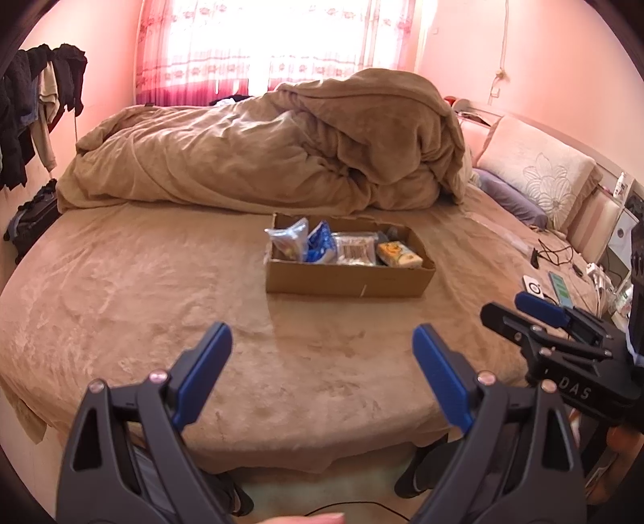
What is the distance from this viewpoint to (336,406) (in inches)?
9.86

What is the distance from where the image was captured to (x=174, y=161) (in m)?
0.468

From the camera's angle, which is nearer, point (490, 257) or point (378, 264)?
point (378, 264)

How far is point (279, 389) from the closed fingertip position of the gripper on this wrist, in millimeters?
171

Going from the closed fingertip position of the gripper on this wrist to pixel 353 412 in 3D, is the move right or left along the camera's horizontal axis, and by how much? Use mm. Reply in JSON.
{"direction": "right", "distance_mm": 39}

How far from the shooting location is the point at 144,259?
0.360 m

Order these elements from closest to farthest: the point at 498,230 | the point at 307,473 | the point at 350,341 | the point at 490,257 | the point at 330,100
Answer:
the point at 350,341 → the point at 307,473 → the point at 330,100 → the point at 490,257 → the point at 498,230

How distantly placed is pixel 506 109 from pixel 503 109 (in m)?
0.024

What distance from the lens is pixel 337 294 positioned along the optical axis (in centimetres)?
36.5

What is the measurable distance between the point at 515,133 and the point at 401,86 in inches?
45.80

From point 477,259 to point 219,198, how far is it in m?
0.626

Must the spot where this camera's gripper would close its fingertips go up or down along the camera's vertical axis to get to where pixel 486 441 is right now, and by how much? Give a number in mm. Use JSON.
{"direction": "down", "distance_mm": 19}

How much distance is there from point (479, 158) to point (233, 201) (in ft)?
4.829

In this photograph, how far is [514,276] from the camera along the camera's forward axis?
487mm

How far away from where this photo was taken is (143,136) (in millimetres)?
483

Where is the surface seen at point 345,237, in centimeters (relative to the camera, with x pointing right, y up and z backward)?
(3.9, 3.7, -38.0)

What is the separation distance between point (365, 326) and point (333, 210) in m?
0.320

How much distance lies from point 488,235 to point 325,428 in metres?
0.703

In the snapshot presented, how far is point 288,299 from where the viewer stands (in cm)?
35.0

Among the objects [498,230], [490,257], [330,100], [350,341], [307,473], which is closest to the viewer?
[350,341]

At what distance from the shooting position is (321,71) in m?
2.090

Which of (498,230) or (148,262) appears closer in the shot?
(148,262)

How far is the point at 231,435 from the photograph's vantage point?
0.203 meters

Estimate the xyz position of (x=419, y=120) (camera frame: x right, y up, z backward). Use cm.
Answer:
(19.7, 27.9, -40.8)

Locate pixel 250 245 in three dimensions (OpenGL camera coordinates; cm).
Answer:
(-12.8, 2.8, -43.6)

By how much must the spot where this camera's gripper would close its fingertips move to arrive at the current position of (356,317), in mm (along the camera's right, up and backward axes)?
(52, -46, -216)
